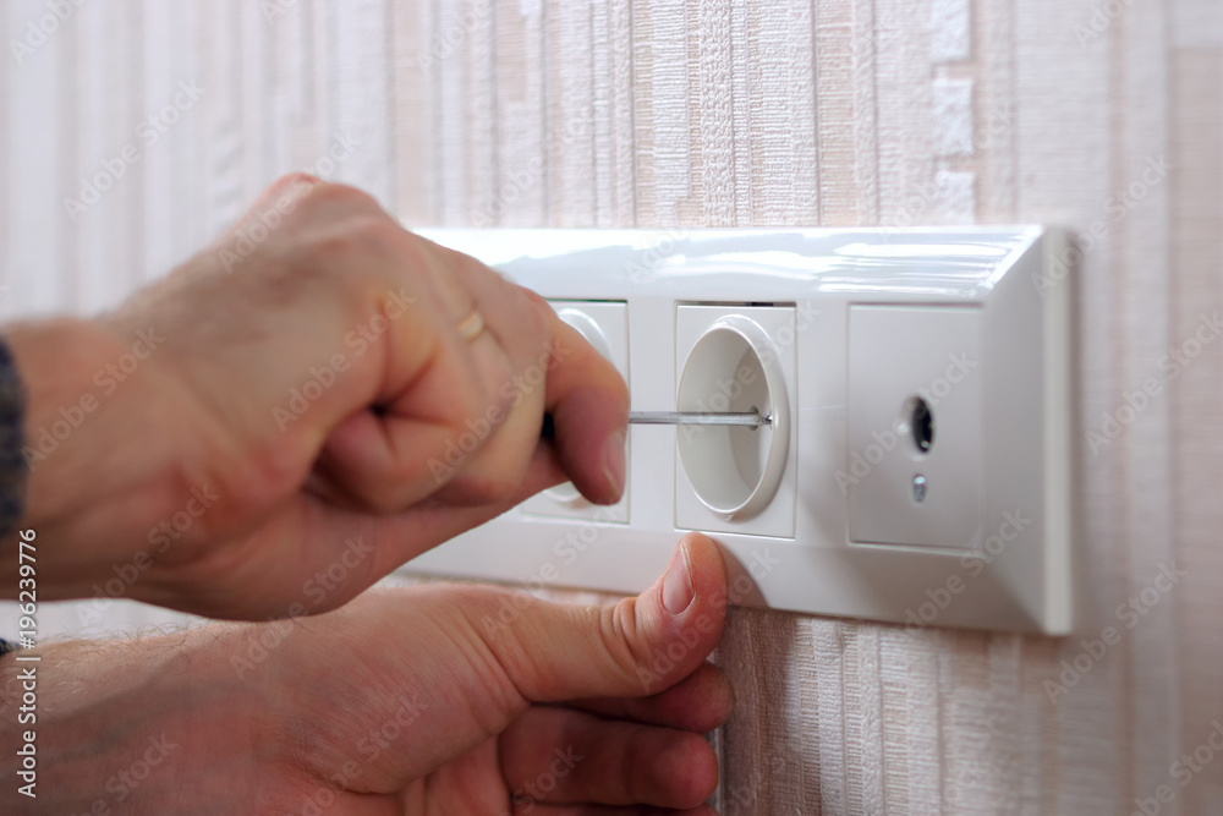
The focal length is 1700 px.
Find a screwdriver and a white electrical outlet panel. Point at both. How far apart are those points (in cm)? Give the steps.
Screwdriver: at (678, 419), depth ≈ 34.9 cm
White electrical outlet panel: at (845, 403), depth ≈ 34.5 cm
Difference across the image ≈ 3.4 cm
Depth difference = 34.9 - 34.5 = 0.4 cm
Total distance = √(difference across the image² + depth difference²) = √(3.4² + 0.4²) = 3.4 cm
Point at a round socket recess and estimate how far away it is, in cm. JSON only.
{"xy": [735, 388], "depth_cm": 36.9}
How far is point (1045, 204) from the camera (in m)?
0.328
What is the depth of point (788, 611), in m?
0.360
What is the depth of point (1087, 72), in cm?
32.2
